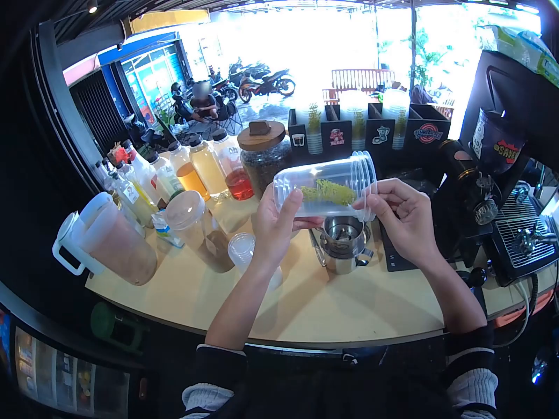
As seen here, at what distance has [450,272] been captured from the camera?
20.3 centimetres

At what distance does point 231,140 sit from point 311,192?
0.41m

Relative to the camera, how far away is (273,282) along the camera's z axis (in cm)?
46.8

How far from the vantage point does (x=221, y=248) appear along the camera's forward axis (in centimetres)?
48.6

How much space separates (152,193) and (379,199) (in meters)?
0.76

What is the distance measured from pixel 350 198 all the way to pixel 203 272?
0.45m

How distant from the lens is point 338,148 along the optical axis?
0.48 meters

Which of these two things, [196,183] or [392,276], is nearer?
[392,276]

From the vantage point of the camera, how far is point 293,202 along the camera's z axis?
24.1 centimetres

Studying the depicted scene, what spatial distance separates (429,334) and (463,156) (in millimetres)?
399

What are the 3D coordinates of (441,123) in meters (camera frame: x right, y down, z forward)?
(0.391, -0.218, 0.386)

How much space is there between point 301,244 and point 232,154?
13.76 inches

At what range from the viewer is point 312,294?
1.421ft

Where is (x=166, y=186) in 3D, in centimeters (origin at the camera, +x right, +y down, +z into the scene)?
(-40.9, -8.5, 69.5)

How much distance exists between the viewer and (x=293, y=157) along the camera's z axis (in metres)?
0.54

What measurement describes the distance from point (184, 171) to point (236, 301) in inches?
19.76

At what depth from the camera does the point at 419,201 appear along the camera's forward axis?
193 millimetres

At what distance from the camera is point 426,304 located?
35.1 cm

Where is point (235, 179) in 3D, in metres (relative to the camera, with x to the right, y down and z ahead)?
(-0.142, -0.095, 0.671)
